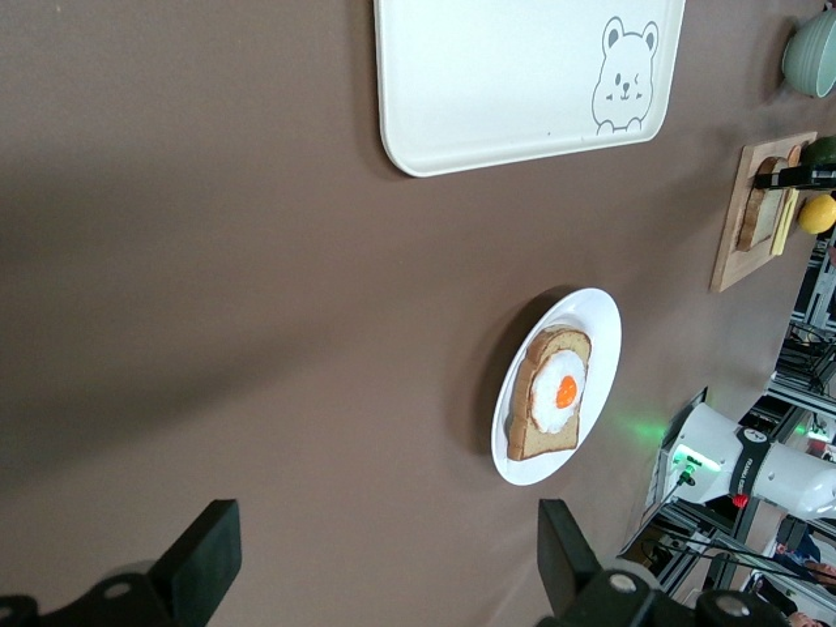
Would the centre of the photo get closer to the fried egg at (558, 384) if the fried egg at (558, 384) were nudged slightly rightward?

no

Suppose two grippers wait at opposite side edges of the image. Which one, right or left, has the shorter reach to the fried egg at (558, 384)?

right

